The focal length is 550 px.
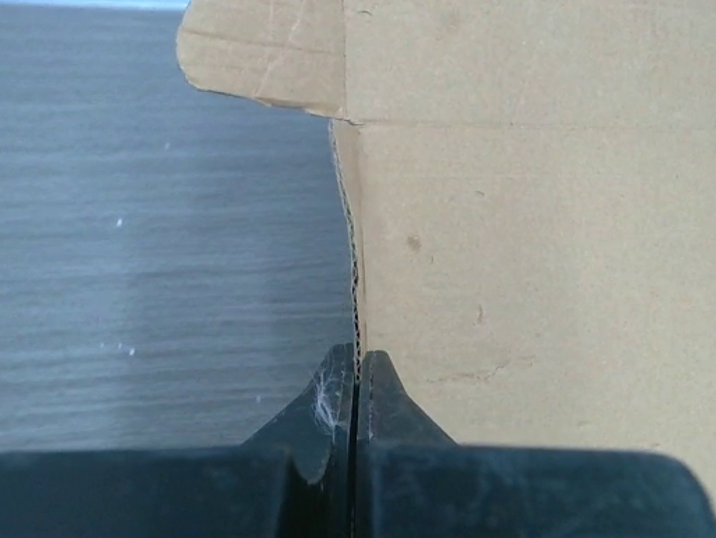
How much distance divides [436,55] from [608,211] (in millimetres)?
88

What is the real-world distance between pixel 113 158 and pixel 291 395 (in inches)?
6.56

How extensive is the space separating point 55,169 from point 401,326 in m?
0.23

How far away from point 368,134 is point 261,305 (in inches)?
5.02

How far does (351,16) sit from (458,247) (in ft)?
0.28

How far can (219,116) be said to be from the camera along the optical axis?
12.90 inches

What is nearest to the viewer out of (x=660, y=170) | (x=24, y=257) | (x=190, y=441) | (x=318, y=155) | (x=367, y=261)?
(x=367, y=261)

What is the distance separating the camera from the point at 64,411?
248 millimetres

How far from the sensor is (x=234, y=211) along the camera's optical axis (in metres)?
0.30

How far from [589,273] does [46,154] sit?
0.28 metres

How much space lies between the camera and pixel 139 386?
0.843 feet

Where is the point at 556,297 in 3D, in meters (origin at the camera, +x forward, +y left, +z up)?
(0.201, -0.073, -0.011)

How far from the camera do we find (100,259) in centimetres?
28.1

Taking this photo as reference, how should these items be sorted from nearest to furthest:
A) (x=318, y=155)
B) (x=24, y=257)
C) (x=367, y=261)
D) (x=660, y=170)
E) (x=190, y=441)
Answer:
(x=367, y=261) → (x=660, y=170) → (x=190, y=441) → (x=24, y=257) → (x=318, y=155)

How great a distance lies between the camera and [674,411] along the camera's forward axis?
0.668 ft

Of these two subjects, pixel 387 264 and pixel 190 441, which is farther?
pixel 190 441

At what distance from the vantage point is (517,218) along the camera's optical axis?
20.1 centimetres

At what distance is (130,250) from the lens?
285 millimetres

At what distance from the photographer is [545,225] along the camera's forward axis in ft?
0.67

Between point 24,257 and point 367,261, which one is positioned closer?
point 367,261

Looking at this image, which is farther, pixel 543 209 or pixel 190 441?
pixel 190 441

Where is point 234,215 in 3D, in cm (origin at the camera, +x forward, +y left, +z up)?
(30.2, 6.8, 2.9)

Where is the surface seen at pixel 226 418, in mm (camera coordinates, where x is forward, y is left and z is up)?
(256, 63, -71)
